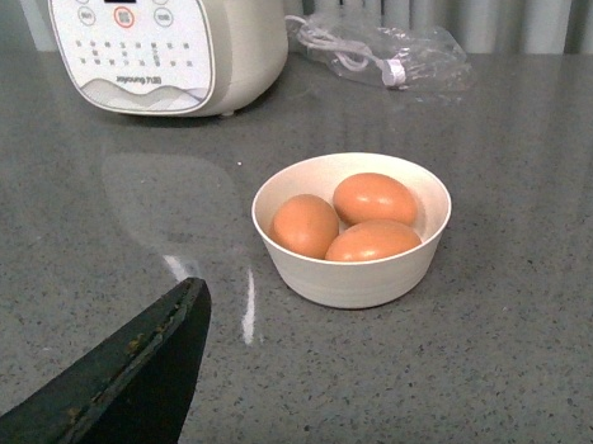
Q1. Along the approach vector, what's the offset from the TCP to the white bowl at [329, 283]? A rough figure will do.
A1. 0.13 meters

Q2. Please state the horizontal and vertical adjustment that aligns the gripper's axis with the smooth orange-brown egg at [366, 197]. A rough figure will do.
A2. Left 0.01 meters, then down 0.10 meters

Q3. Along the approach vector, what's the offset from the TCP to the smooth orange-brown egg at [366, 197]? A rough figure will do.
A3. 0.20 meters

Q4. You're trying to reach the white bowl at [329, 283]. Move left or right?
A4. Left

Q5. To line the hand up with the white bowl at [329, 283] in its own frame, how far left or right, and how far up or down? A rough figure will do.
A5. Left 0.03 meters, then down 0.11 meters

